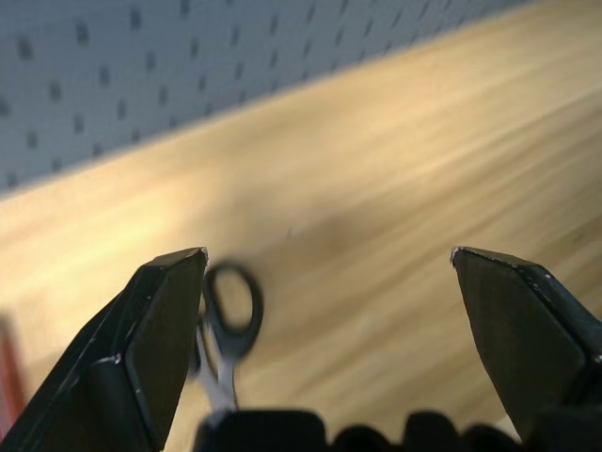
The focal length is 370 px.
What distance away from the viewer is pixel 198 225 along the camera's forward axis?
0.210 meters

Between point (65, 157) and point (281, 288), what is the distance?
0.148m

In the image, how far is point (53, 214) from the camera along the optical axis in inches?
8.08

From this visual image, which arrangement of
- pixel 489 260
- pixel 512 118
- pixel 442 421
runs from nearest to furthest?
1. pixel 442 421
2. pixel 489 260
3. pixel 512 118

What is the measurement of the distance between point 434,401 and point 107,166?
223 millimetres

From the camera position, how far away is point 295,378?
0.184 m

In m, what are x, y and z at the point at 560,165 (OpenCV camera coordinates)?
(0.177, -0.045, 0.252)

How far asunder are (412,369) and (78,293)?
0.579 feet

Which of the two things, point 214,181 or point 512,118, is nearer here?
point 214,181

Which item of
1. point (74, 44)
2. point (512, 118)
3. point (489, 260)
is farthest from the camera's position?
point (512, 118)

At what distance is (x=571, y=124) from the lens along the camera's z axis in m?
0.268

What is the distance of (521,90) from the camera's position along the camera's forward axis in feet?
0.908

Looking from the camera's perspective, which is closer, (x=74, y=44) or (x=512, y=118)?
(x=74, y=44)

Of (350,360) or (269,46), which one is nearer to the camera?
(350,360)

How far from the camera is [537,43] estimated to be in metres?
0.300

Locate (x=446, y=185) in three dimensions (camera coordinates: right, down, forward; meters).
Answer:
(0.092, -0.028, 0.236)

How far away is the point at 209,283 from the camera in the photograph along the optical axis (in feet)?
0.649

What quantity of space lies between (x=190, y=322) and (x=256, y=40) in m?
0.180

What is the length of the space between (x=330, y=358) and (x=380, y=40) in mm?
218

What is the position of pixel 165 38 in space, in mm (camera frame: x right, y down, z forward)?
(-69, -97, 185)

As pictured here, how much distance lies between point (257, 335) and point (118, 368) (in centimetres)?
13.3

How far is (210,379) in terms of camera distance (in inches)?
7.08

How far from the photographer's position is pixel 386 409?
0.182 meters
